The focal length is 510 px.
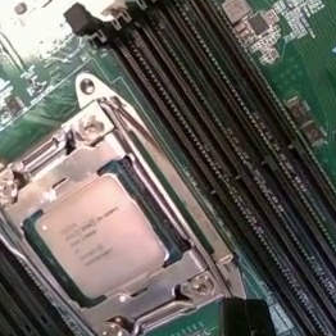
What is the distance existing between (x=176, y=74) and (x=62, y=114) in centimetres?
4.9

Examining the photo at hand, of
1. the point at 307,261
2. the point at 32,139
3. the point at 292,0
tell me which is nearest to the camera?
the point at 292,0

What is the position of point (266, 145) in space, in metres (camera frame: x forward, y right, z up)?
(0.163, 0.032, 0.007)

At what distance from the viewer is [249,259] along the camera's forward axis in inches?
7.13

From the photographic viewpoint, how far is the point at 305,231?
16.6cm

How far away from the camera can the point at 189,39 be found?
15.8 cm

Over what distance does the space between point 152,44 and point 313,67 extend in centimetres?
5.2

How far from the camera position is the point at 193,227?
0.182m

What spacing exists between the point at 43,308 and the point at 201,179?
0.094 m

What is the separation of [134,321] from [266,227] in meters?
0.068

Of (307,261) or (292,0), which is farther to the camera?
(307,261)

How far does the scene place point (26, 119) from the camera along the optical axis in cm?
19.3

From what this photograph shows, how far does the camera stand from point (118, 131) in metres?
0.177

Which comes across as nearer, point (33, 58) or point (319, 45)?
point (319, 45)

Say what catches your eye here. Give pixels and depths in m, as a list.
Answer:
- metal retention bracket (58, 166): 0.186 m
- motherboard (334, 31): 0.150 m

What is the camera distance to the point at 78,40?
17.7 centimetres

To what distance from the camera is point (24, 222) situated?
198mm

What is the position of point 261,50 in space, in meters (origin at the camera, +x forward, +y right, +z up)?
(0.158, 0.029, 0.037)
